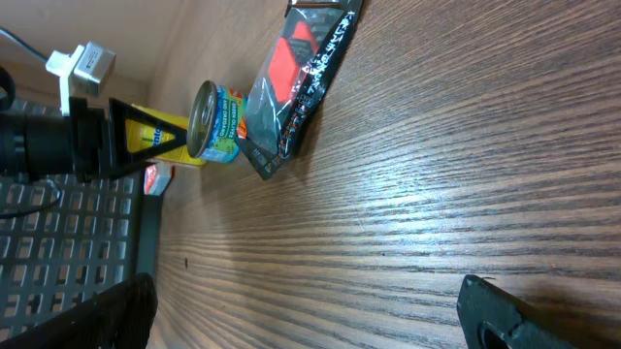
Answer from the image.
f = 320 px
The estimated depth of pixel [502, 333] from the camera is 2.9 inches.
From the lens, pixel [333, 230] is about 6.7 inches away.
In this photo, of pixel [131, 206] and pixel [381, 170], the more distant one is pixel [131, 206].
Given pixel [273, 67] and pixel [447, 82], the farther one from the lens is pixel [273, 67].
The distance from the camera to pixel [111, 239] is 18.9 inches.
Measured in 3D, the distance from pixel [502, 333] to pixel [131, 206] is 21.9 inches.
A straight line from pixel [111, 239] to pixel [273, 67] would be 16.6 inches long.
